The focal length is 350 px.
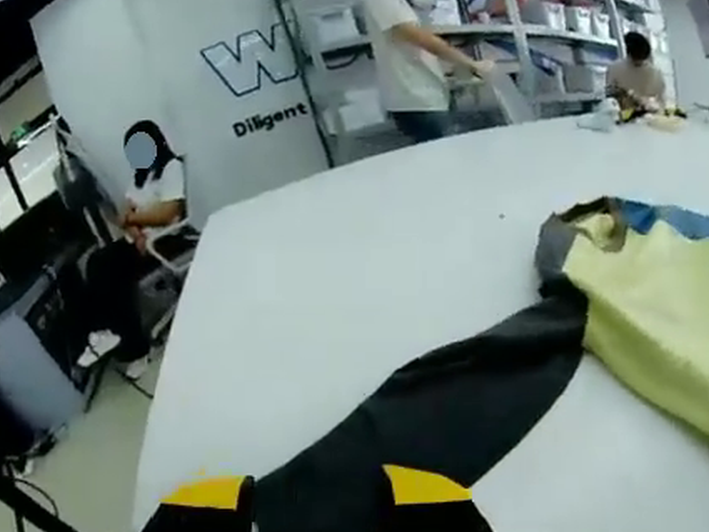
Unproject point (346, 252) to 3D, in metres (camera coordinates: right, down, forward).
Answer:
(-0.011, -0.019, 0.494)

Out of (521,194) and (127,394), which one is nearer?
(521,194)

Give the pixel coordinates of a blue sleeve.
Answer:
(704, 224)

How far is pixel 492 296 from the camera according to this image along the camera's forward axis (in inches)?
13.18

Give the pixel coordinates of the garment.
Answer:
(686, 332)

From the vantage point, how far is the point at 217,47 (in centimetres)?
201.5

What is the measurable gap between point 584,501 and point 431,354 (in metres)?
0.165

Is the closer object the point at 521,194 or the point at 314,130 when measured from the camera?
the point at 521,194

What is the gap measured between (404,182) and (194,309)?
47.6 cm

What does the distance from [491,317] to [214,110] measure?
8.067ft

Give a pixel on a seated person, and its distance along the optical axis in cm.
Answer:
(149, 192), 163.0 cm

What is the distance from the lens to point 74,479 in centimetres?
101.1

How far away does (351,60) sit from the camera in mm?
2325

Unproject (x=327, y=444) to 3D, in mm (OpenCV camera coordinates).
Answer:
(-17, 127, 229)

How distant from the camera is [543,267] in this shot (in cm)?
31.1

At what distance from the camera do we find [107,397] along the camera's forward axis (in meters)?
1.485

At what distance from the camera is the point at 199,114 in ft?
7.089

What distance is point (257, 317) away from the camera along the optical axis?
1.334 feet

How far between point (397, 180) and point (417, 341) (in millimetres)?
498

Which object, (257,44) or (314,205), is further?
(257,44)
